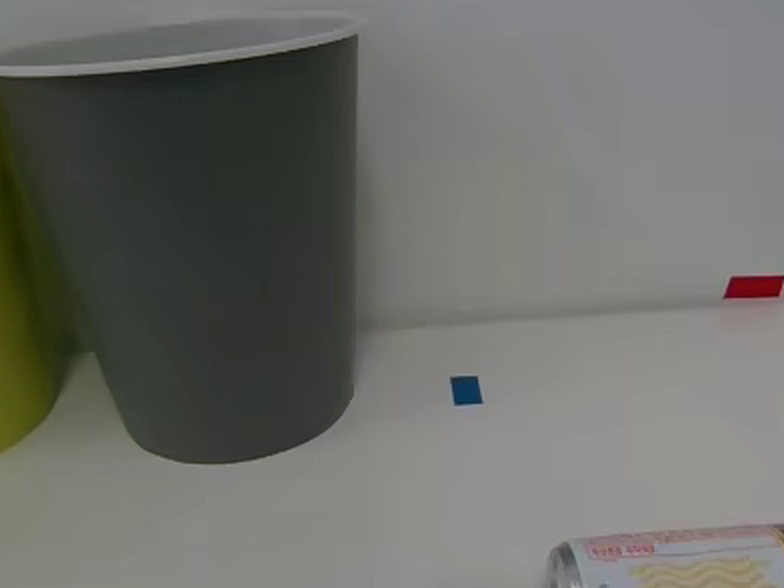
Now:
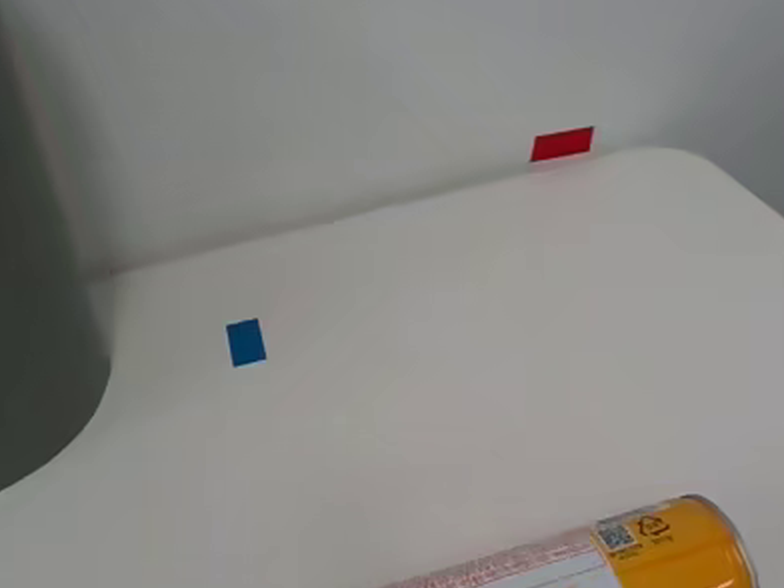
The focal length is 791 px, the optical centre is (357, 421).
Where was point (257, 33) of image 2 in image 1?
[516, 159]
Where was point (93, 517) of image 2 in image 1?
[333, 486]
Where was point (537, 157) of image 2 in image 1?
[730, 294]
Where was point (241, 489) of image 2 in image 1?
[456, 486]
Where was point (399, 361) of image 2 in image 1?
[596, 420]
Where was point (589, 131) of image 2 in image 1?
[780, 279]
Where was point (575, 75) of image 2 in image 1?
[773, 229]
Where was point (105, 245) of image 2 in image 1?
[357, 308]
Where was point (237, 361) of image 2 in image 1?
[458, 401]
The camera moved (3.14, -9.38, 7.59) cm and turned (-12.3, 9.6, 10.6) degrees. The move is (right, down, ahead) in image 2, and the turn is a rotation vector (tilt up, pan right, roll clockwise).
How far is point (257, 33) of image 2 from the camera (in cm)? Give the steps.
Same point in image 1: (516, 159)
Lens distortion: small
Without the rotation = (516, 159) rotated by (12.3, -9.6, -10.6) degrees = (319, -56)
Parallax in y = -56 − 33 = -89 px
Pixels from centre = -56 − 421 = -477 px
Depth = (focal length × move down − pixels from centre × move ahead) ÷ parallax = (791 × (-9.38) − (-477) × 7.59) ÷ (-89) = (-7419.58 − (-3620.43)) ÷ (-89) = -3799.15 ÷ (-89) = 42.7 cm
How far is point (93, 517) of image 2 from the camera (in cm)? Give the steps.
Same point in image 1: (333, 486)
Lens distortion: small
Without the rotation = (333, 486) rotated by (12.3, -9.6, -10.6) degrees = (195, 332)
Parallax in y = 332 − 517 = -185 px
Pixels from centre = 332 − 421 = -89 px
Depth = (focal length × move down − pixels from centre × move ahead) ÷ parallax = (791 × (-9.38) − (-89) × 7.59) ÷ (-185) = (-7419.58 − (-675.51)) ÷ (-185) = -6744.07 ÷ (-185) = 36.5 cm
